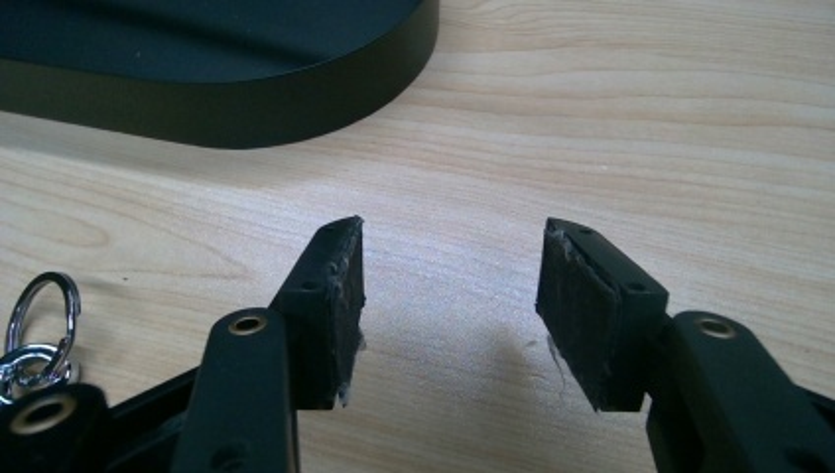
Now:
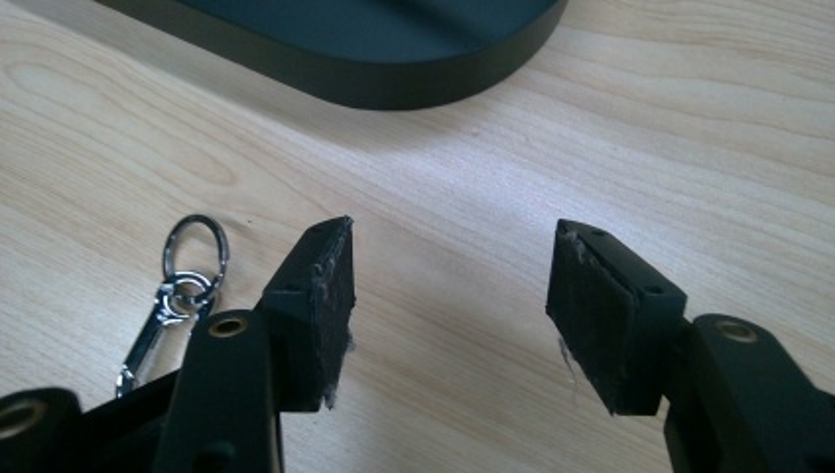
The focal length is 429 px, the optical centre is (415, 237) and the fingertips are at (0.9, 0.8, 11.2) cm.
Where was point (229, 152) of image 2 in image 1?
[103, 213]
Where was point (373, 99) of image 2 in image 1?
[258, 132]
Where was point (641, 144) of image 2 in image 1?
[539, 130]
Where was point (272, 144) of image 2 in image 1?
[154, 197]
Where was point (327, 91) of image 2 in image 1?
[210, 134]
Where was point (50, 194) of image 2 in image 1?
out of view
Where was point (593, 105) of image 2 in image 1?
[484, 106]
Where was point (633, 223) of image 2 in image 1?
[555, 199]
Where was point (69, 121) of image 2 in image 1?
out of view
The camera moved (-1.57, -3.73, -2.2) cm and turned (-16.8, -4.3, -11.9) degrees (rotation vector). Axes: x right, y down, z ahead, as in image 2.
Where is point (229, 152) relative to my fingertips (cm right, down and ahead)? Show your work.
Same point in image 1: (103, 213)
Lens distortion: small
With the camera's turn undone = (103, 213) rotated by (16.8, 4.3, 11.9) degrees = (152, 22)
Parallax in y = 22 − 152 = -130 px
Pixels from centre = 22 − 237 = -215 px
Depth = (focal length × move down − pixels from centre × move ahead) / parallax = (429 × (-3.73) − (-215) × (-2.2)) / (-130) = (-1600.17 − 473) / (-130) = -2073.17 / (-130) = 15.9 cm
Right of the camera = (x − centre x) × depth / focal length = (229 − 415) × 15.9 / 429 = -6.9 cm
Down from the camera = (y − centre y) × depth / focal length = (152 − 237) × 15.9 / 429 = -3.2 cm
From the fingertips = (right, down, depth) − fingertips = (-6.9, -3.2, 15.9) − (0.9, 0.8, 11.2) = (-7.8, -4.0, 4.7) cm
If I closed now, would that point be between the fingertips? no
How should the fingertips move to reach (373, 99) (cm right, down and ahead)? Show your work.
Same point in image 1: (258, 132)
Lens distortion: small
With the camera's turn undone = (258, 132) rotated by (16.8, 4.3, 11.9) degrees = (316, -43)
Parallax in y = -43 − 99 = -142 px
Pixels from centre = -43 − 237 = -280 px
Depth = (focal length × move down − pixels from centre × move ahead) / parallax = (429 × (-3.73) − (-280) × (-2.2)) / (-142) = (-1600.17 − 616) / (-142) = -2216.17 / (-142) = 15.6 cm
Right of the camera = (x − centre x) × depth / focal length = (373 − 415) × 15.6 / 429 = -1.5 cm
Down from the camera = (y − centre y) × depth / focal length = (99 − 237) × 15.6 / 429 = -5.0 cm
From the fingertips = (right, down, depth) − fingertips = (-1.5, -5.0, 15.6) − (0.9, 0.8, 11.2) = (-2.4, -5.8, 4.4) cm
If I closed now, would that point be between the fingertips? no
